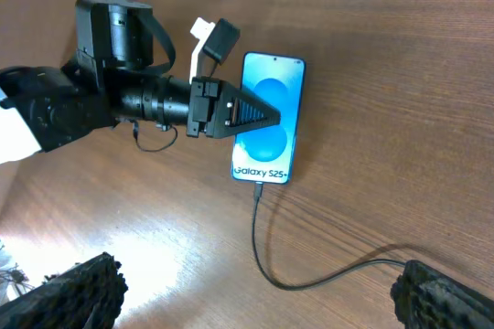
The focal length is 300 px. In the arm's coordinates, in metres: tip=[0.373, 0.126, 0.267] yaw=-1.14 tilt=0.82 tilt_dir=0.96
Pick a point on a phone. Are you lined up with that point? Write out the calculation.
Phone: at (273, 72)
Where the gripper would land if lowered straight down: (380, 251)
Offset right in the picture ≈ -0.095 m
Offset up in the picture ≈ 0.211 m
Picture right, in the arm's axes = (cos(yaw), sin(yaw)) = (cos(-1.14), sin(-1.14)) = (0.418, -0.909)
Picture up, in the arm's axes = (-sin(yaw), cos(yaw)) = (0.909, 0.418)
Move = offset right × picture right + offset up × picture up = -0.095 × (0.418, -0.909) + 0.211 × (0.909, 0.418) = (0.152, 0.175) m
Goal = tip + move = (0.373, 0.126) + (0.152, 0.175) = (0.525, 0.301) m
Length of the move = √(0.152² + 0.175²) = 0.232 m
Lined up (within 0.02 m)? 0.232 ≥ 0.02, so no
